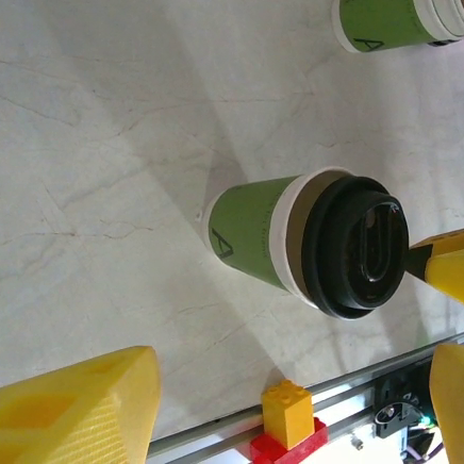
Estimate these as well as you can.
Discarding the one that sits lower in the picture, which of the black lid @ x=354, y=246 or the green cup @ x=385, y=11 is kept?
the green cup
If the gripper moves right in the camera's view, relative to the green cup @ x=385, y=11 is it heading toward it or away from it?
toward it
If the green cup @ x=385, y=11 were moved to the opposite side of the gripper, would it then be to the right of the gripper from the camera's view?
no
